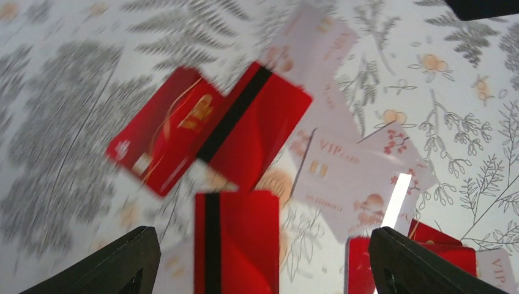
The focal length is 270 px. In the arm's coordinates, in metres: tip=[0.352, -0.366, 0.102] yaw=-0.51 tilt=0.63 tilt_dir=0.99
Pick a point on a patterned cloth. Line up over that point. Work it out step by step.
Patterned cloth: pixel (428, 76)
Going straight down, the gripper lands at: (259, 221)
Error right in the picture ≈ 0.132 m
Error up in the picture ≈ 0.108 m
Picture right, in the arm's axes = (cos(yaw), sin(yaw)) = (cos(-0.51), sin(-0.51)) = (0.873, -0.488)
Picture up, in the arm's axes = (-sin(yaw), cos(yaw)) = (0.488, 0.873)
Move = error right × picture right + error up × picture up = 0.132 × (0.873, -0.488) + 0.108 × (0.488, 0.873) = (0.168, 0.030) m
Goal = tip + move = (0.352, -0.366) + (0.168, 0.030) = (0.520, -0.336) m
Length of the move = √(0.168² + 0.030²) = 0.171 m
Lined up before moving (within 0.02 m)? 0.171 ≥ 0.02, so no
